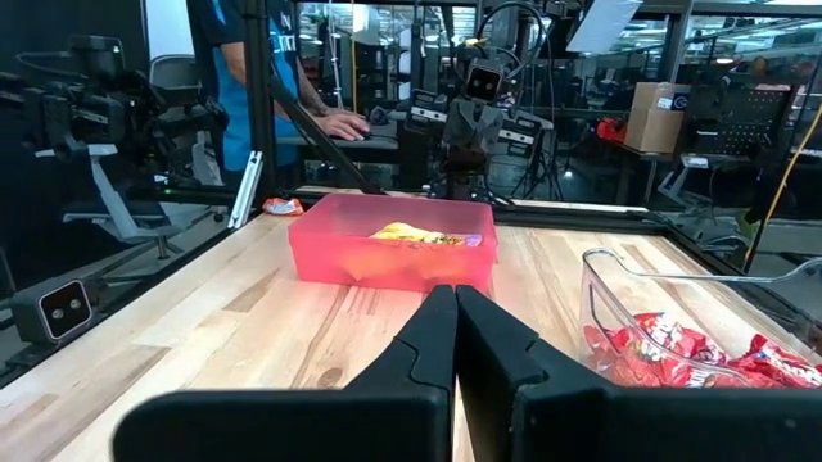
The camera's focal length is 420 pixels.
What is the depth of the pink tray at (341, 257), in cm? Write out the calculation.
Actual size ≈ 24.3 cm
Opposite edges: (289, 235), (495, 250)
Size in pixels = √((495 − 289)² + (250 − 235)²) = 207 px
Depth = focal length × actual size / size in pixels = 420 × 24.3 / 207 = 49.3 cm
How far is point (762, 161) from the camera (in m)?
2.10
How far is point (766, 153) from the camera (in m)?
2.09
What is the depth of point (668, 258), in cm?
64.0
